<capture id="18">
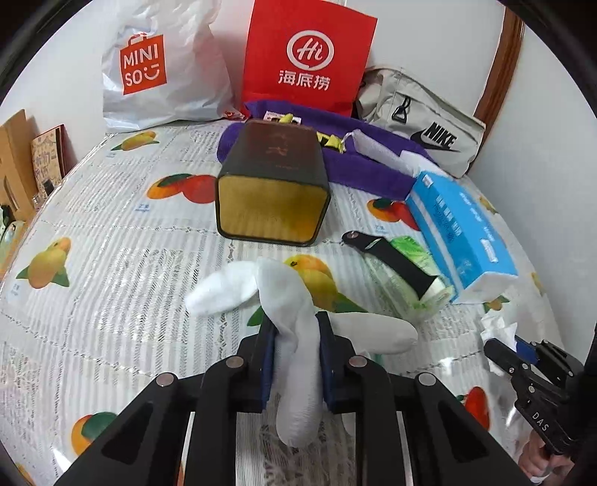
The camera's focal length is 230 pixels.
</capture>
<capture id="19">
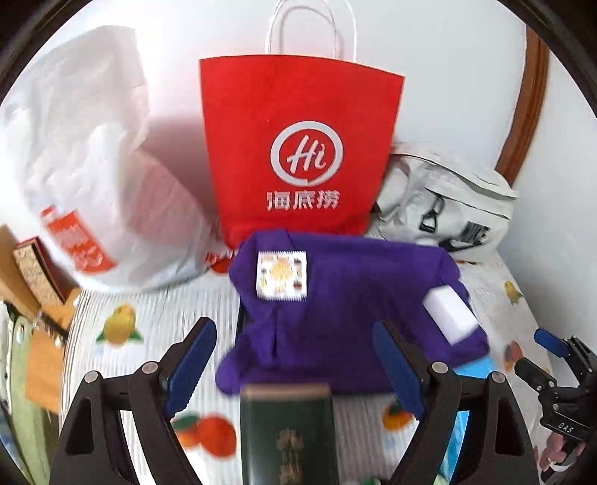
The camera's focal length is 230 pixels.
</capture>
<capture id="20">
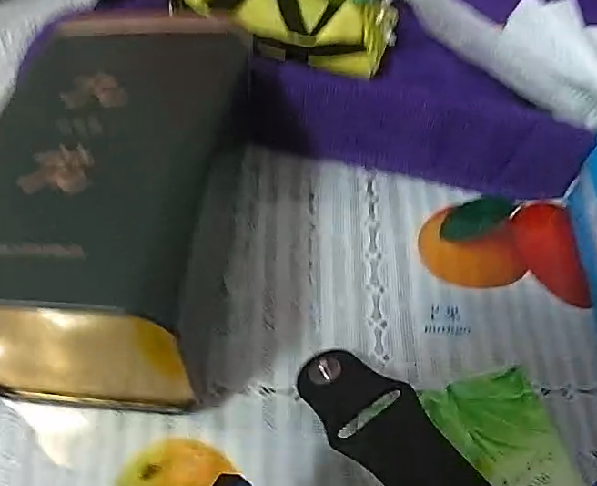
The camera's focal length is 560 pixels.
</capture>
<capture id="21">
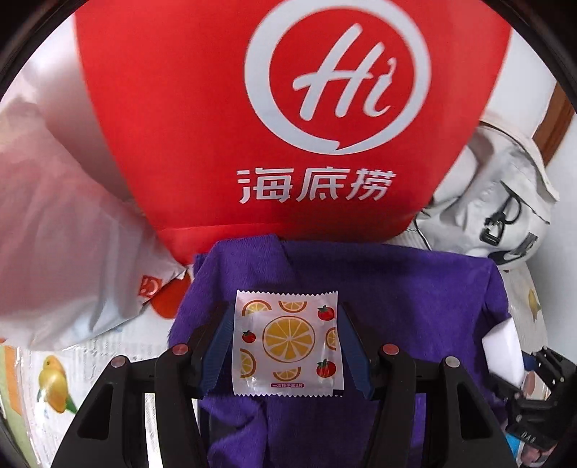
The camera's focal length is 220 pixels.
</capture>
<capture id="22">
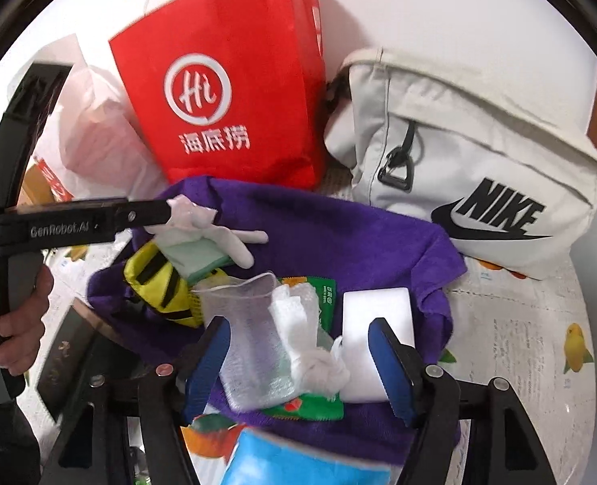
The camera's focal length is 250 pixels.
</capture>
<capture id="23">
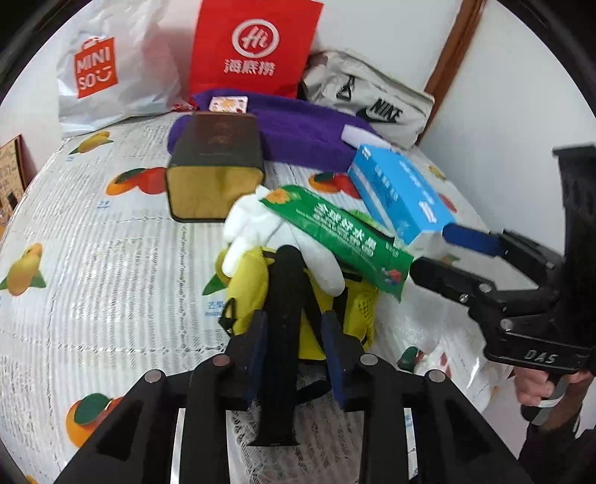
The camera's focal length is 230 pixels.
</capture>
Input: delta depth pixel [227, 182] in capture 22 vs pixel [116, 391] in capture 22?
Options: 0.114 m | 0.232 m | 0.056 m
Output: 0.232 m
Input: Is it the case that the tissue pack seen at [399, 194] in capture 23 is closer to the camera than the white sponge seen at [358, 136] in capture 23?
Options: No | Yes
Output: Yes
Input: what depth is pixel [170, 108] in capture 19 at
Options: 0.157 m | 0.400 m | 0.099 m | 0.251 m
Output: 0.251 m
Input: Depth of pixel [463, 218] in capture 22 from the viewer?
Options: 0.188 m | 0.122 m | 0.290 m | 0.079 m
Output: 0.188 m
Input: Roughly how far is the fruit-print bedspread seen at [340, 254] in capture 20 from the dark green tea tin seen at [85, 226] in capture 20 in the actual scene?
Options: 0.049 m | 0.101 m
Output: 0.101 m
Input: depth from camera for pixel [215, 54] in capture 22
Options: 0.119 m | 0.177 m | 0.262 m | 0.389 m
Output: 0.177 m
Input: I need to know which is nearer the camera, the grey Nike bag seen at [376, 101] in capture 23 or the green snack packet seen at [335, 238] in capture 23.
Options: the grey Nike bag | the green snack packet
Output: the green snack packet
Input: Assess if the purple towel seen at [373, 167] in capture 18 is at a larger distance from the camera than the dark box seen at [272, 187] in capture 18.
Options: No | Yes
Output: Yes
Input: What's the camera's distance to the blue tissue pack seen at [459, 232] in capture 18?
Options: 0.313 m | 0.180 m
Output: 0.180 m
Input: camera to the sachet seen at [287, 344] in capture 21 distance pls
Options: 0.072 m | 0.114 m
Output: 0.114 m
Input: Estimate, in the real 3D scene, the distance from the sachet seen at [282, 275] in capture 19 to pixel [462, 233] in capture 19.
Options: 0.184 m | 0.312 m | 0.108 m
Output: 0.312 m
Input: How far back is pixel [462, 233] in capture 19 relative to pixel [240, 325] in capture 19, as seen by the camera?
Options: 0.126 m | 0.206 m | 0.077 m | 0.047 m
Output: 0.077 m
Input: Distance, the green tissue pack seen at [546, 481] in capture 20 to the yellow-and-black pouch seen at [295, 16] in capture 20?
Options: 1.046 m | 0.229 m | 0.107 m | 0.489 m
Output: 0.229 m
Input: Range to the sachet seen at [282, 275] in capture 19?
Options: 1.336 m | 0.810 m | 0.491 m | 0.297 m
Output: 0.297 m
